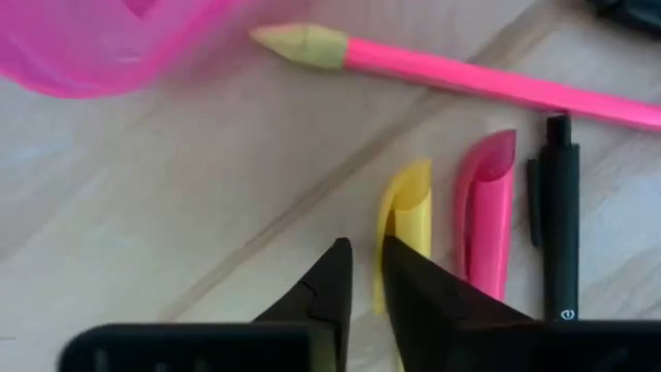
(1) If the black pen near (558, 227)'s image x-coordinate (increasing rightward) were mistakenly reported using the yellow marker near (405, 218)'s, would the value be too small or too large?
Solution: too small
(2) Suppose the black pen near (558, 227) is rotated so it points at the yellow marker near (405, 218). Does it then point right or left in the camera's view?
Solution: left
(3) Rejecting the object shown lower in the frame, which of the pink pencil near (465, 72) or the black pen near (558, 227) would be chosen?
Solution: the pink pencil
